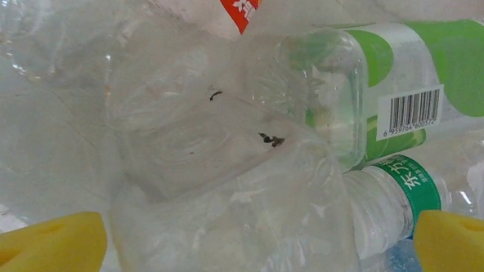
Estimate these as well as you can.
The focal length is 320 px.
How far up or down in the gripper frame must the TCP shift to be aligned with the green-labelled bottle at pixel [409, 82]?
Up by 0.028 m.
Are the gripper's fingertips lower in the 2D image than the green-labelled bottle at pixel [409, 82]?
Yes.
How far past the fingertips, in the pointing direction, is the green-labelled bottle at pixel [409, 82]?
Roughly 0.043 m.
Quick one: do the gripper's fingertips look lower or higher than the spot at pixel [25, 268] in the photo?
Higher.
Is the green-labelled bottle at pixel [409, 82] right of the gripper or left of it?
Right.
